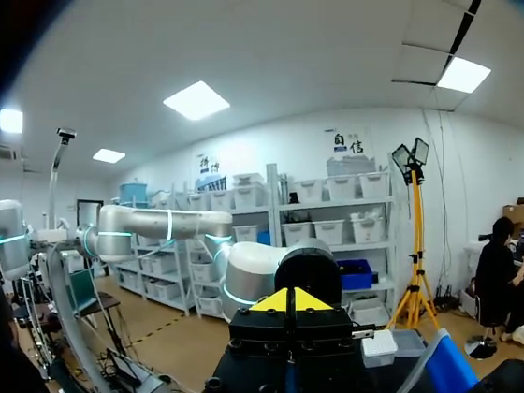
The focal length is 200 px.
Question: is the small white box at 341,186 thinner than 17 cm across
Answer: No

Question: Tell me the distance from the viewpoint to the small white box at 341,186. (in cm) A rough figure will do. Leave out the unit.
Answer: 181

